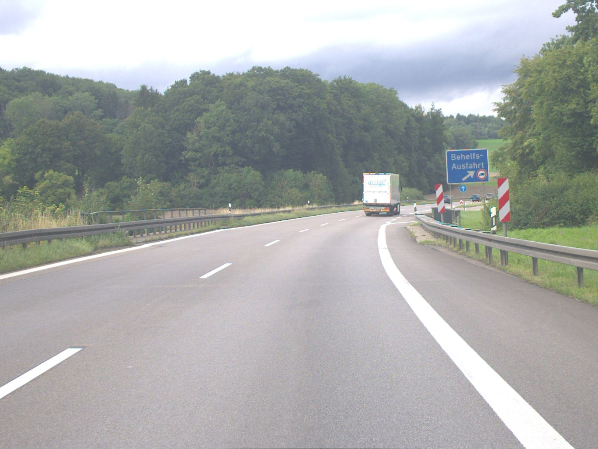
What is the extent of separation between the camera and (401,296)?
20.6 m

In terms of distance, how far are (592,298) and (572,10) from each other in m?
16.0

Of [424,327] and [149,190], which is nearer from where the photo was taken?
[424,327]

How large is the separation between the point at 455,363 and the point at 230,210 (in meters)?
61.1

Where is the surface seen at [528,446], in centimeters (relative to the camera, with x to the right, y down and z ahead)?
(144, 138, 804)

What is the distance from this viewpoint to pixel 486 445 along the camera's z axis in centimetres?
819

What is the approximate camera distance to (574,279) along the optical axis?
22945 millimetres

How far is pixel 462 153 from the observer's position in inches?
2988

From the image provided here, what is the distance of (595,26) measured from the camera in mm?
32854

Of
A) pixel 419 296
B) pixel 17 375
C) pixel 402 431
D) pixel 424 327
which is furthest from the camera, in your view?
pixel 419 296

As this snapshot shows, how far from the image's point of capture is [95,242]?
35092mm

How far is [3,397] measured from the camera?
9783 millimetres

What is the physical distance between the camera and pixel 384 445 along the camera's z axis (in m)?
8.09

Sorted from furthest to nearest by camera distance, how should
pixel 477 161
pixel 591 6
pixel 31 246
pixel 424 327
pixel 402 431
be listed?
1. pixel 477 161
2. pixel 591 6
3. pixel 31 246
4. pixel 424 327
5. pixel 402 431

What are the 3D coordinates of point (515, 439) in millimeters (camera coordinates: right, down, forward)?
(1406, 1391, 8319)

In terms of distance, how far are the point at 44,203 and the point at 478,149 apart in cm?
3982

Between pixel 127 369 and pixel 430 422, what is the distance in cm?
345

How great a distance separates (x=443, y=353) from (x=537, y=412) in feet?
11.8

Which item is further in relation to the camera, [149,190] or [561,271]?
[149,190]

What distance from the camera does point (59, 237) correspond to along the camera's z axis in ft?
107

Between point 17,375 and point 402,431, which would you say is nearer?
point 402,431

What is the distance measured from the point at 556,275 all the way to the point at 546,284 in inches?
67.9

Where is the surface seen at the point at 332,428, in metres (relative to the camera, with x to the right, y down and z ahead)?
(0.22, 1.37, 8.67)
